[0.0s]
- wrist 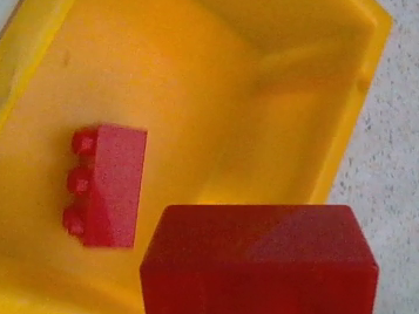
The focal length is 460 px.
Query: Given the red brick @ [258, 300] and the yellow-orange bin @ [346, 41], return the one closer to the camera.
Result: the red brick
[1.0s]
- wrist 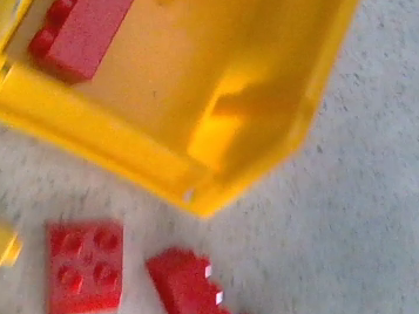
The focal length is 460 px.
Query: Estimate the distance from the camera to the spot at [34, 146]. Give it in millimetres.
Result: approximately 216 millimetres
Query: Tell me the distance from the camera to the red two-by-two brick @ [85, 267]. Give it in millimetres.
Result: approximately 207 millimetres
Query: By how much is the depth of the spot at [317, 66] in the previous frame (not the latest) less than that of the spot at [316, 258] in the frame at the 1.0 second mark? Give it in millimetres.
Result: 86 millimetres
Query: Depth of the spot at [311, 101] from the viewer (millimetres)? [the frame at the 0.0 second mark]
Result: approximately 199 millimetres
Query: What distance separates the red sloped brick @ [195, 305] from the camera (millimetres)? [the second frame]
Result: approximately 220 millimetres
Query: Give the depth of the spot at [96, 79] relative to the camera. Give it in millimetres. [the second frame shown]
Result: approximately 224 millimetres
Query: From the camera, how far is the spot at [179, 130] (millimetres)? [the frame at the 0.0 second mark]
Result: approximately 226 millimetres
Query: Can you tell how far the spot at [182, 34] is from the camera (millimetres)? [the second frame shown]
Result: approximately 243 millimetres
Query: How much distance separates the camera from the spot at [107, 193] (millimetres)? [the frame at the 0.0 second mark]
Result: approximately 180 millimetres
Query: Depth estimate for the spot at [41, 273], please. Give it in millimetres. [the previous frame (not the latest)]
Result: approximately 186 millimetres
